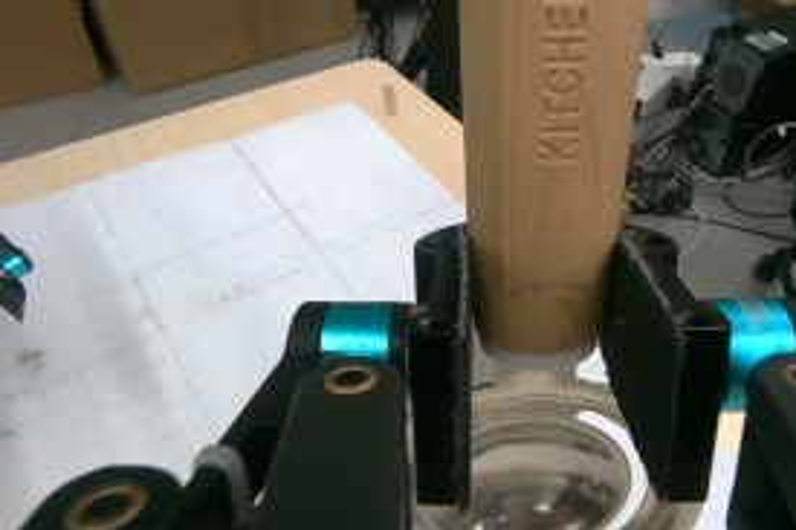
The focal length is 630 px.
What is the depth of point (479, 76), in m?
0.09
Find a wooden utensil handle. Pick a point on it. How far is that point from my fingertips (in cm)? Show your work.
Where the fingertips would meet: pixel (523, 291), depth: about 11.2 cm
Wooden utensil handle: pixel (557, 94), depth: about 8.4 cm
Forward = object depth - fingertip depth = 8.4 - 11.2 = -2.8 cm
Right of the fingertips: about 0.2 cm
Down from the fingertips: about -2.8 cm
Total distance = sqrt(forward^2 + right^2 + down^2) = sqrt((-2.8)^2 + 0.2^2 + (-2.8)^2) = 4.0 cm
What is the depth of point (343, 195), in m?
0.55
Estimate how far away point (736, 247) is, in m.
1.51
